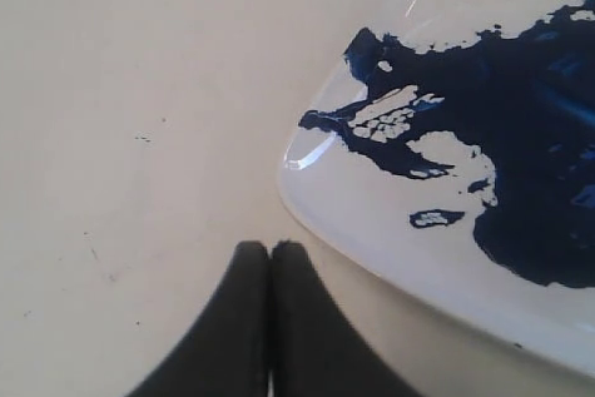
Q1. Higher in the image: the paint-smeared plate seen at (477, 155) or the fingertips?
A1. the paint-smeared plate seen at (477, 155)

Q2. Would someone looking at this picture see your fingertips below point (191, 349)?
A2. no

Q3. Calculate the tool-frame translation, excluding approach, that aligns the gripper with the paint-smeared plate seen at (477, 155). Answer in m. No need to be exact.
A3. right: 0.10 meters / down: 0.04 meters

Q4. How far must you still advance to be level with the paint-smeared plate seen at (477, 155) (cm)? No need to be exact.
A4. 16 centimeters

